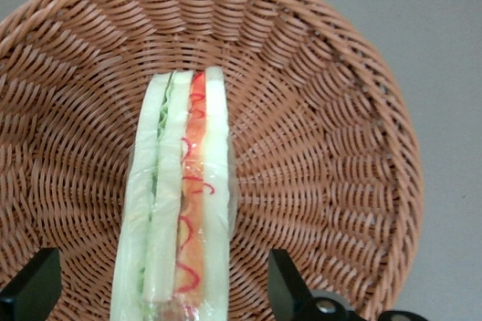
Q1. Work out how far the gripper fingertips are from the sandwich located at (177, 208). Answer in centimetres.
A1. 2.2 centimetres

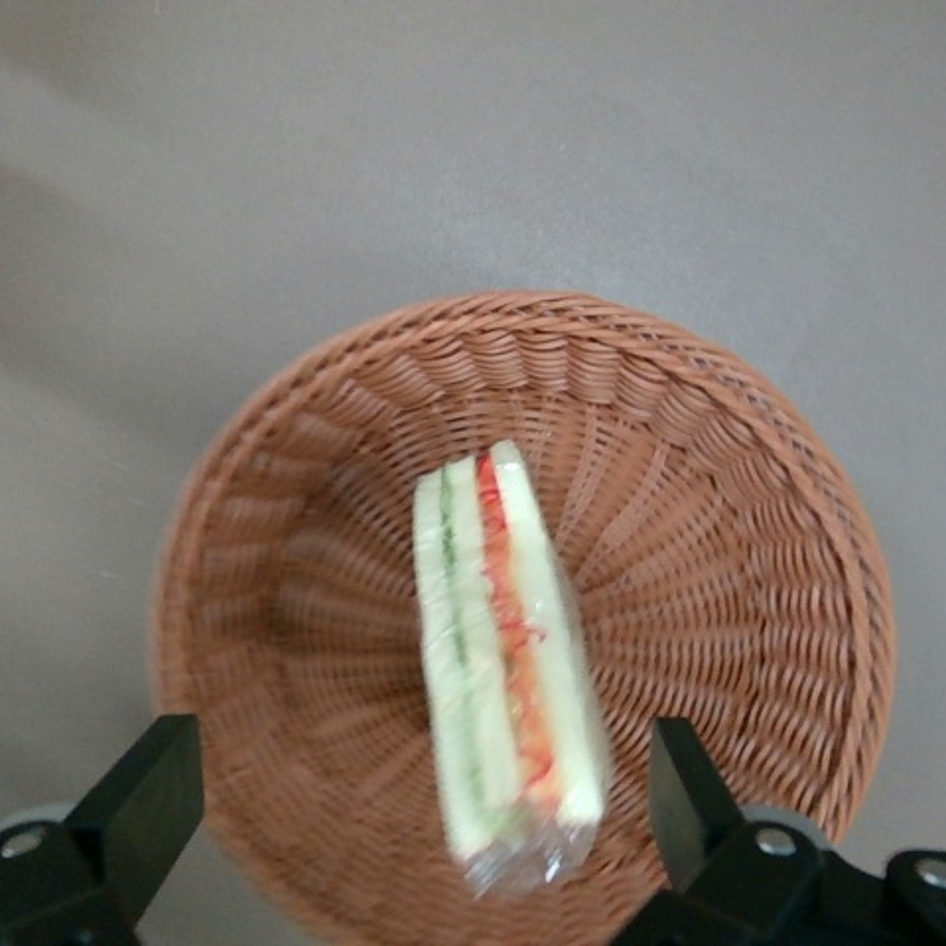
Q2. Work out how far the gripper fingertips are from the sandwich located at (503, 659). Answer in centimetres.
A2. 9.5 centimetres

